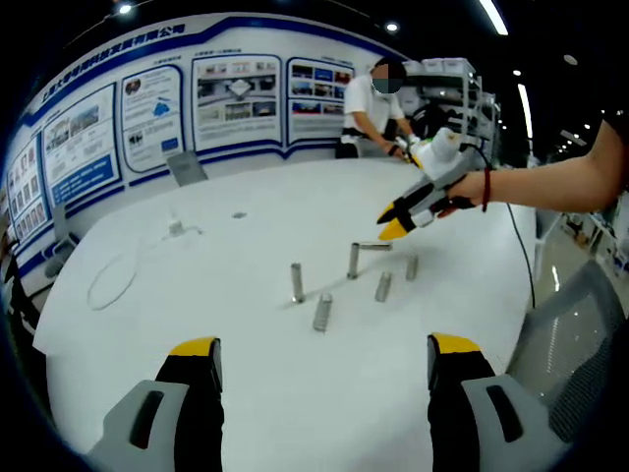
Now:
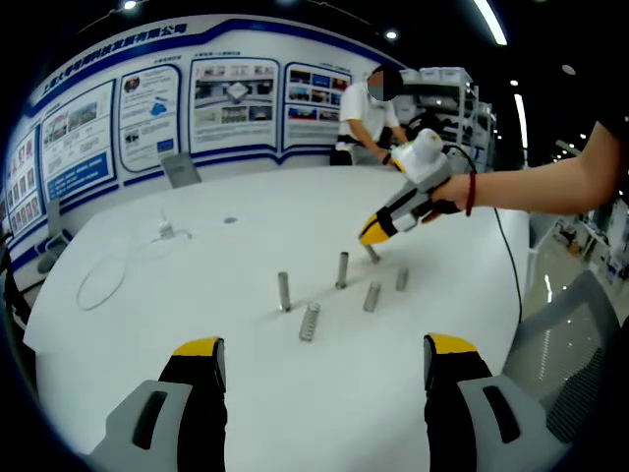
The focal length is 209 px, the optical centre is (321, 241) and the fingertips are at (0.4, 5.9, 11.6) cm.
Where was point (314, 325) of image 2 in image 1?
[327, 315]
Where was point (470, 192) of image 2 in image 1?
[485, 189]
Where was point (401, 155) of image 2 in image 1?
[419, 153]
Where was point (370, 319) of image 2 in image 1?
[381, 309]
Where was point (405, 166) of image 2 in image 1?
[423, 164]
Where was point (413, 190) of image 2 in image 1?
[428, 185]
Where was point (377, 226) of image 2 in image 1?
[396, 221]
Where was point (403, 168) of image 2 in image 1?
[421, 165]
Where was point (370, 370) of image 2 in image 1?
[381, 360]
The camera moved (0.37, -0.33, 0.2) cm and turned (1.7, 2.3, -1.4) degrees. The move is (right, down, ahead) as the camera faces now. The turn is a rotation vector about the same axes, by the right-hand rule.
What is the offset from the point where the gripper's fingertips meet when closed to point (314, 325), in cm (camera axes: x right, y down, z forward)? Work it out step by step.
In image 1: (327, 315)
Lens distortion: small
Without the rotation = (327, 315) rotated by (-1.7, -2.3, 1.4) degrees = (317, 322)
Parallax in x = 317 - 314 = 3 px, too small to triangulate
Depth by eye ≈ 24.0 cm
Right of the camera ≈ -0.8 cm
Down from the camera ≈ 10.2 cm
Offset = (right, down, depth) - fingertips = (-0.8, 10.2, 24.0) - (0.4, 5.9, 11.6) = (-1.2, 4.3, 12.4) cm
Is that point where the fingertips would close? no
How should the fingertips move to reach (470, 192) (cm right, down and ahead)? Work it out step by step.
In image 1: (485, 189)
Lens distortion: too large to triangulate
Depth by eye ≈ 22.6 cm
Right of the camera ≈ 20.3 cm
Down from the camera ≈ -6.7 cm
Offset = (right, down, depth) - fingertips = (20.3, -6.7, 22.6) - (0.4, 5.9, 11.6) = (19.9, -12.6, 11.0) cm
Is that point where the fingertips would close? no
